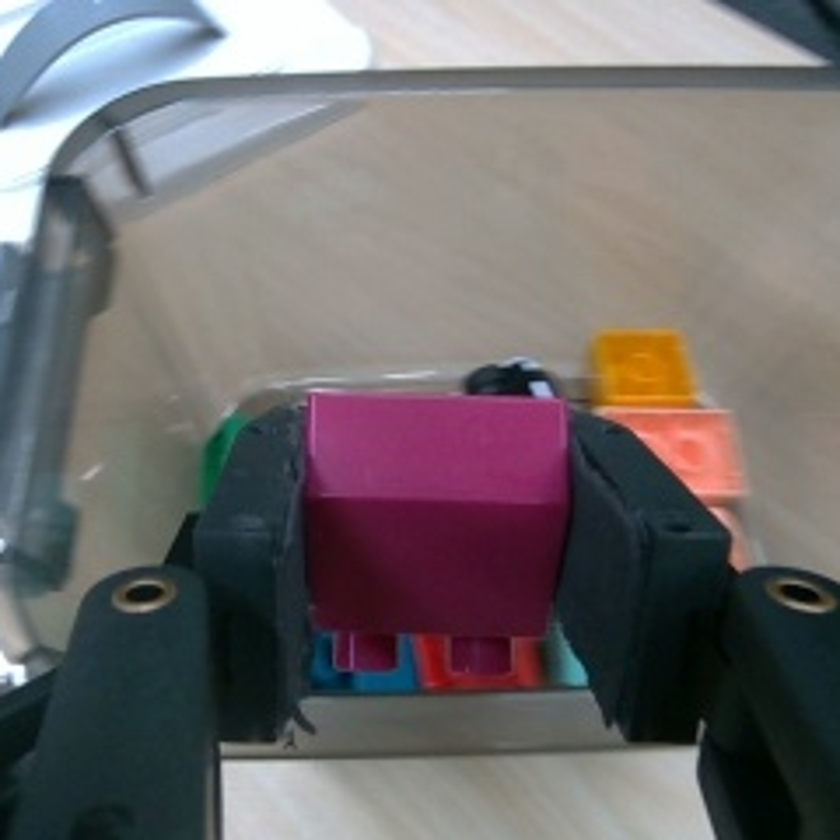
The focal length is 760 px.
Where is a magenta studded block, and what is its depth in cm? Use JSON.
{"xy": [439, 470], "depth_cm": 9.5}
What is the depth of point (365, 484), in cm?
9.4
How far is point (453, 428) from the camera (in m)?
0.100
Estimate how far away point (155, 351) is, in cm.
23.4
